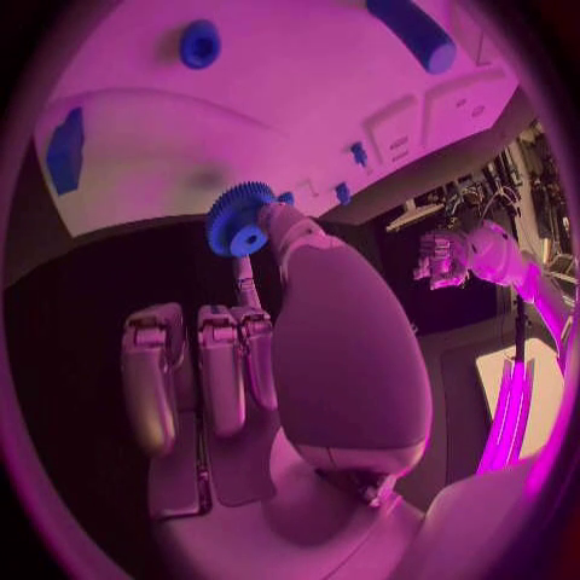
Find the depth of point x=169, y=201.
That's 0.114 meters.
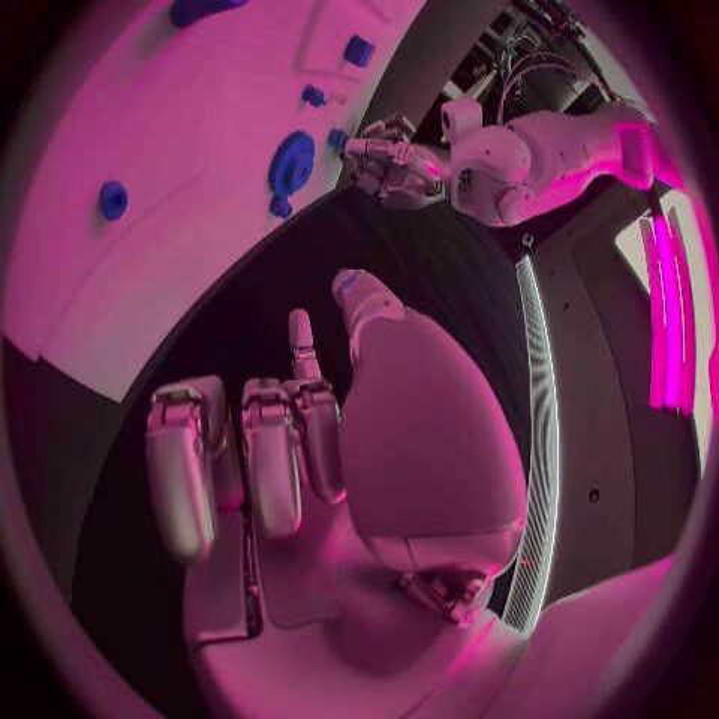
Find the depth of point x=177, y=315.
That's 0.150 meters.
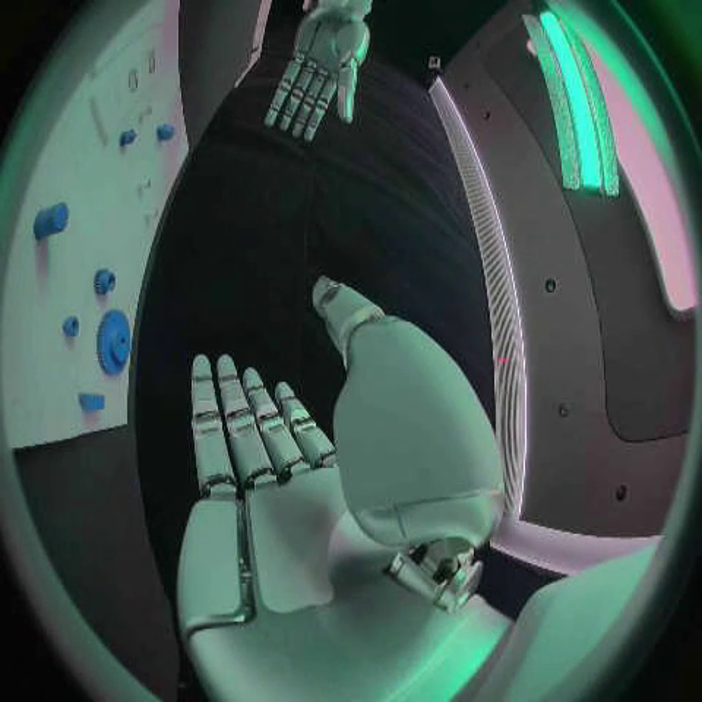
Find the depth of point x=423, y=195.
That's 0.999 meters.
